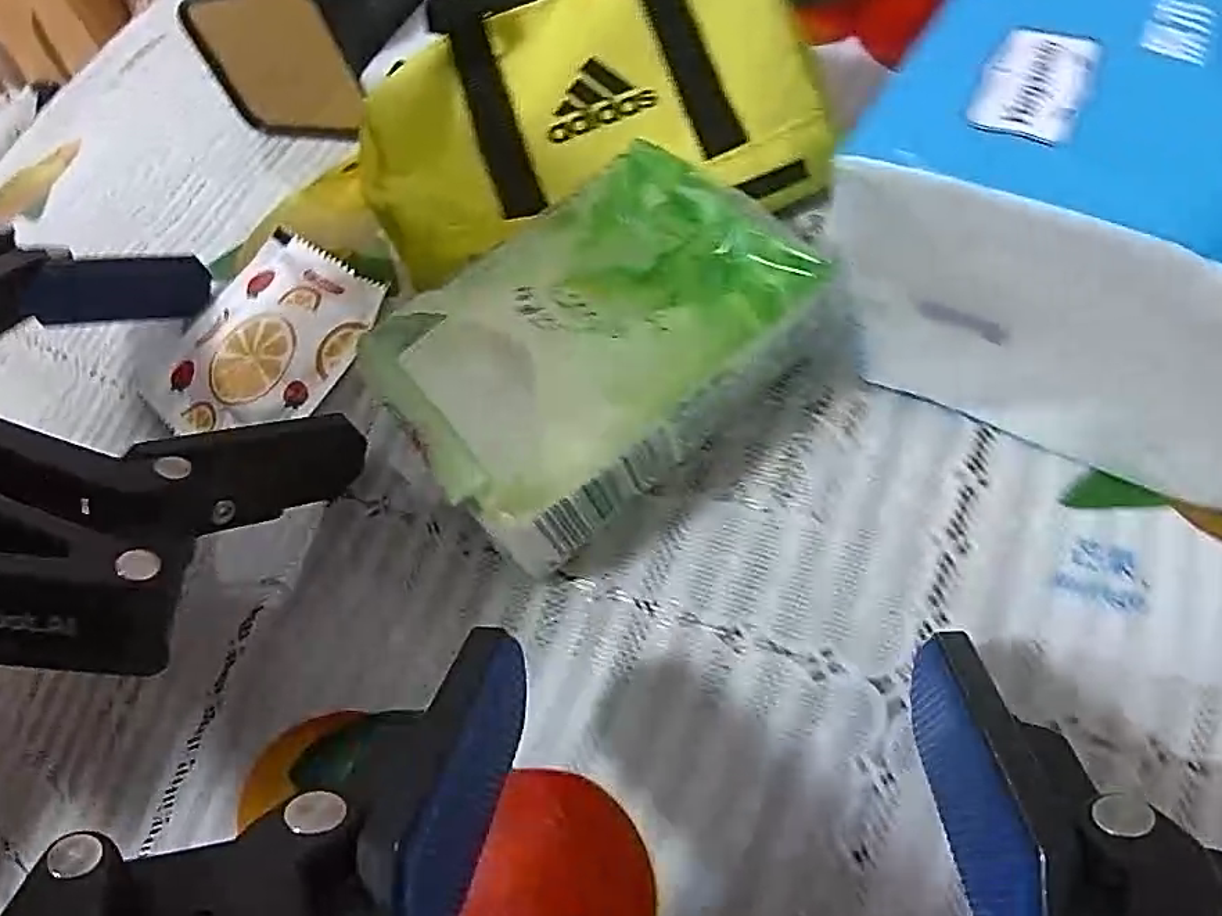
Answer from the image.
Question: Am I right that the green tissue pack is wider than 5 centimetres?
Answer: yes

Question: Quick one: depth of the green tissue pack in cm? Just the number.
Answer: 14.4

Question: what's the real distance the yellow bag near (535, 90) to the green tissue pack near (581, 359)
(in cm) Just the number.
Answer: 8.4

